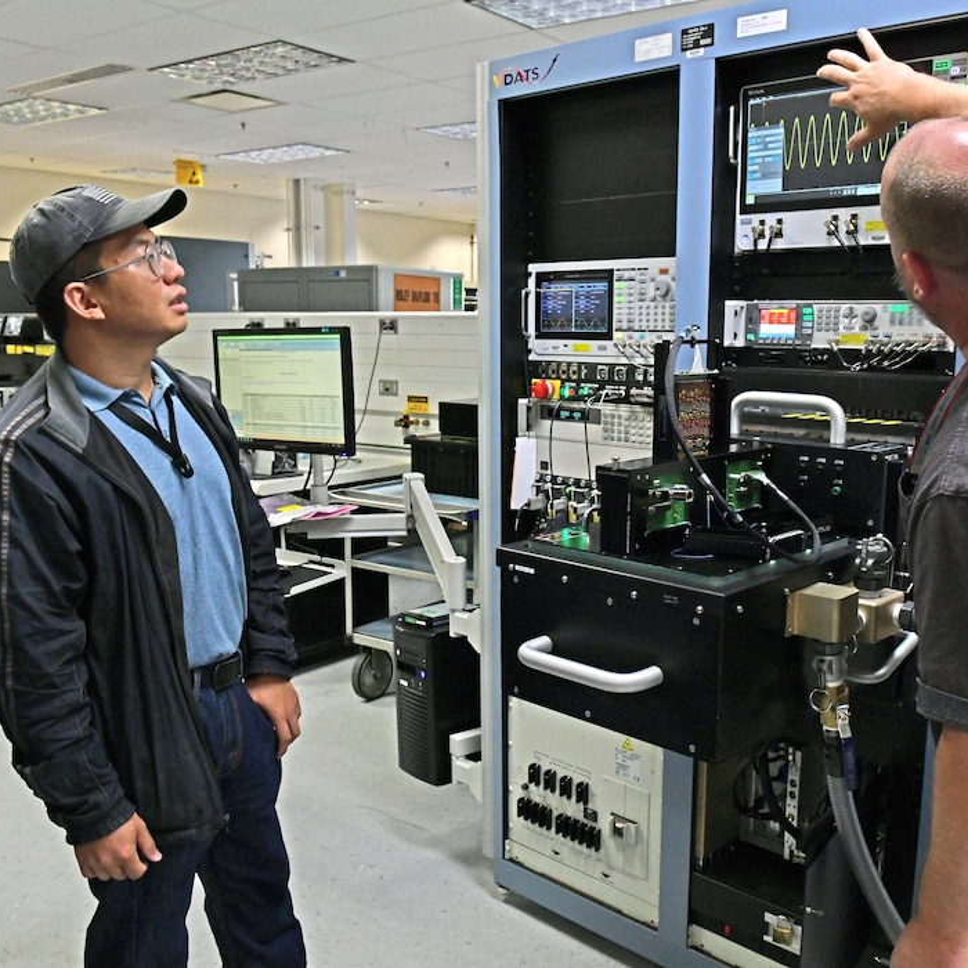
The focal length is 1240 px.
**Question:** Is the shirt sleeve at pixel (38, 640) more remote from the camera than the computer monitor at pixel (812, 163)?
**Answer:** nope

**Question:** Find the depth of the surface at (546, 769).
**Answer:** around 2.31 m

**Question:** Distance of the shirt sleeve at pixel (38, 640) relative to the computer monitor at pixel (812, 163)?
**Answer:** around 1.38 m

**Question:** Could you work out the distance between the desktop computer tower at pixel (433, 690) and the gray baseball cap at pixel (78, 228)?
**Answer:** around 1.43 m

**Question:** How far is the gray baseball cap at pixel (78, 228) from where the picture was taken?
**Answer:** around 1.72 m

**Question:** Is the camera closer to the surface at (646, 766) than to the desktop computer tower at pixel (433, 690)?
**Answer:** yep

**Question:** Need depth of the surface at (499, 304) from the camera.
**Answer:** around 2.41 m

